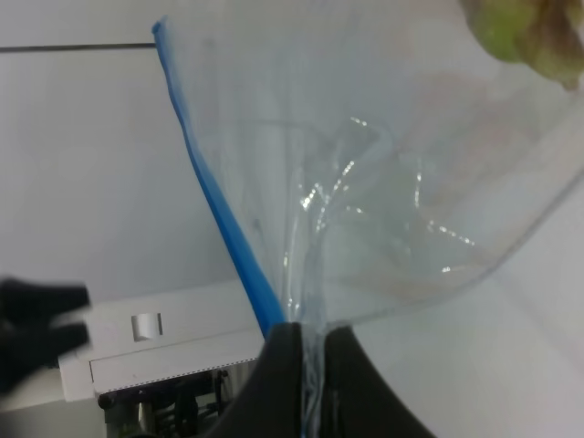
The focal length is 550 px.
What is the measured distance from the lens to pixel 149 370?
1.52 metres

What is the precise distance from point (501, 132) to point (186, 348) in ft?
4.55

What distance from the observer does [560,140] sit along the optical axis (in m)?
0.23

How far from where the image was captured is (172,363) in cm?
152.0

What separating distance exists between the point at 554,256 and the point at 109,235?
746 mm

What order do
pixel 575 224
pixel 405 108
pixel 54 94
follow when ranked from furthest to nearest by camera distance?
pixel 54 94
pixel 405 108
pixel 575 224

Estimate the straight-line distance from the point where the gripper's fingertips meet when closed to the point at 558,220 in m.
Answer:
0.15

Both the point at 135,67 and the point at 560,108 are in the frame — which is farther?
the point at 135,67

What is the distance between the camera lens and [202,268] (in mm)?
983

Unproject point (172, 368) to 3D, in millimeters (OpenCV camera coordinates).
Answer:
(-321, 399, 1518)

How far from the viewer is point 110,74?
0.71m

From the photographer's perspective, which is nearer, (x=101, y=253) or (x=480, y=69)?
(x=480, y=69)

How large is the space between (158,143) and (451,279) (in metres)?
0.58

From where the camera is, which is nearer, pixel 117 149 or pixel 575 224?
pixel 575 224

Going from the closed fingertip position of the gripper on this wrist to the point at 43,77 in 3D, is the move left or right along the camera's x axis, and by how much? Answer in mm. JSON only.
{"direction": "left", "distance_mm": 308}

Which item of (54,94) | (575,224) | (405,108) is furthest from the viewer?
(54,94)

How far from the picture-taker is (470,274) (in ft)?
0.95

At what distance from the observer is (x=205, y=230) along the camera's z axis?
926 mm

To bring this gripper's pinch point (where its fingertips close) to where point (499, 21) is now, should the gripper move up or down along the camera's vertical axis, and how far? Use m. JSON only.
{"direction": "up", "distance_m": 0.117}

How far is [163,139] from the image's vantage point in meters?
0.79

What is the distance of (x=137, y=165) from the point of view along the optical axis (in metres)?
0.80

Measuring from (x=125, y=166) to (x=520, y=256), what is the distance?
650 mm

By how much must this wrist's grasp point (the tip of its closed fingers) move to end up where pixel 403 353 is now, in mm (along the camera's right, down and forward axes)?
(71, 56, 246)

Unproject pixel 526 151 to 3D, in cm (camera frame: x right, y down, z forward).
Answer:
(10.6, -3.2, 24.8)

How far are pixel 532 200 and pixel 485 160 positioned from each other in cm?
3.2

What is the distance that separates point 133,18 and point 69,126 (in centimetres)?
17.0

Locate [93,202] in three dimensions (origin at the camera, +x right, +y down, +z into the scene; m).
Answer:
(-0.290, -0.031, 0.817)
